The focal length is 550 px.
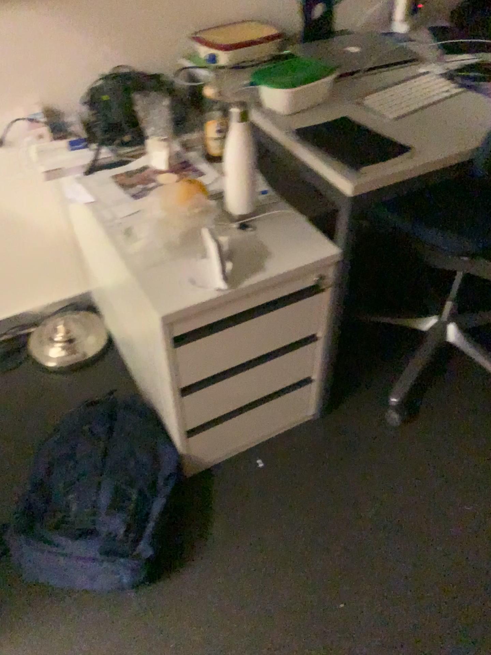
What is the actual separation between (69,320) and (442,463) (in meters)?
1.26

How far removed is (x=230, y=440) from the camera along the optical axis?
1440 millimetres

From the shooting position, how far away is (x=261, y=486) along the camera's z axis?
4.74 ft

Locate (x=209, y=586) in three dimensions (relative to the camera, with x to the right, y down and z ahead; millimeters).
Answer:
(-80, 614, 1266)

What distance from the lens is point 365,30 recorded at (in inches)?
69.3

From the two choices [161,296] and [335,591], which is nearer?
[161,296]

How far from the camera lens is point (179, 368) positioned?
1.17 m

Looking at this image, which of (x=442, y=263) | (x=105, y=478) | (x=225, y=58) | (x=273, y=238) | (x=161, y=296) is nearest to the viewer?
(x=161, y=296)

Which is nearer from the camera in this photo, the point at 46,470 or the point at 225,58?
the point at 46,470

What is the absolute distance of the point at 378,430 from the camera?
61.9 inches

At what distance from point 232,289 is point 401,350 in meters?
0.90

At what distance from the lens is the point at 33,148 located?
1.47 m

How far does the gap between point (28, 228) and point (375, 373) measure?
3.83ft

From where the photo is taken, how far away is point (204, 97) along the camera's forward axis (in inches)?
60.1

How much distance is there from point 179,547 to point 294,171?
139cm

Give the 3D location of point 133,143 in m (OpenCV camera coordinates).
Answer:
(-0.29, -0.47, 1.44)

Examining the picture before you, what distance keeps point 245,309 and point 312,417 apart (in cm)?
54

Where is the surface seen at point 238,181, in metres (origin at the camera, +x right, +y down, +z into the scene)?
(-0.01, -0.31, 1.22)

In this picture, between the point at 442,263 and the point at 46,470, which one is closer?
the point at 46,470

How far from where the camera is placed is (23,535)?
4.27ft

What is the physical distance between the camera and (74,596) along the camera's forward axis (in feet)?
4.13

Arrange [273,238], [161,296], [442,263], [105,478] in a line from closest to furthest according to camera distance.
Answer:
[161,296] → [273,238] → [105,478] → [442,263]

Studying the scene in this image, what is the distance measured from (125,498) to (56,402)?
0.52 m
